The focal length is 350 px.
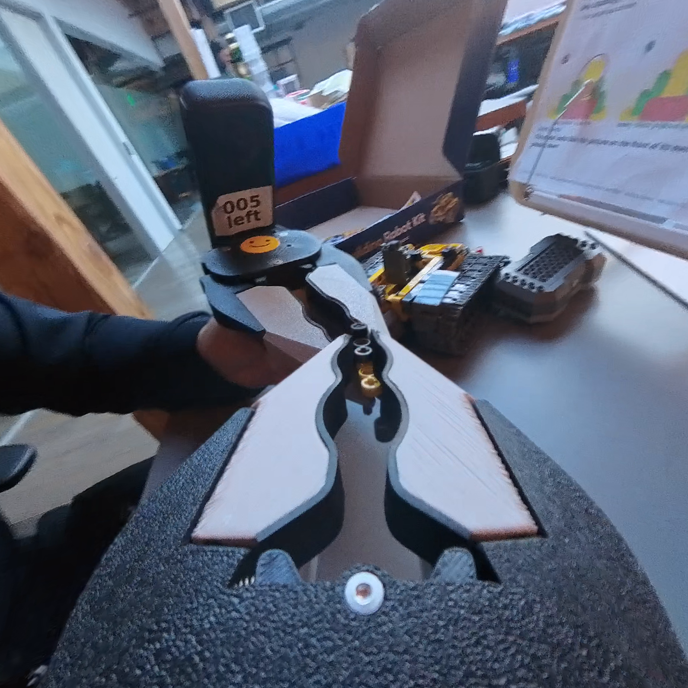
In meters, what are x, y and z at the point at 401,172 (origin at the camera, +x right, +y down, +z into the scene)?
(0.107, -0.300, 0.639)

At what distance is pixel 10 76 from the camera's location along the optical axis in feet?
11.41

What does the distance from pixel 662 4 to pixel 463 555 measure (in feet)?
1.32

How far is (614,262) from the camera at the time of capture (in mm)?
340

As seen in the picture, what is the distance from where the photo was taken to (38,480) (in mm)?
1561

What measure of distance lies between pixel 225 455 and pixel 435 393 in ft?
0.19

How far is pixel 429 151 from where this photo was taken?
22.68 inches

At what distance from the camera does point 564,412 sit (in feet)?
0.74

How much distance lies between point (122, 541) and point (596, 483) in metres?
0.23

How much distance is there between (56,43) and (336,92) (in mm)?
4549

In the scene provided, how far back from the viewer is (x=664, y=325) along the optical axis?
0.845 feet

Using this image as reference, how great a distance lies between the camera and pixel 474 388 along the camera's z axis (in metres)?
0.27

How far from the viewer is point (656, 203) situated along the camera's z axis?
24.2 cm

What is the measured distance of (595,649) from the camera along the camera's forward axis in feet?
0.13

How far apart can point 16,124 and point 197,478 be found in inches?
187.76

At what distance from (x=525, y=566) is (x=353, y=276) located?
0.580 ft

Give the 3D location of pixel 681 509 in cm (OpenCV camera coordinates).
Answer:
(17.4, 8.5, 16.1)

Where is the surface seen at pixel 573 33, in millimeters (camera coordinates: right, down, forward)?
(212, -281, 328)
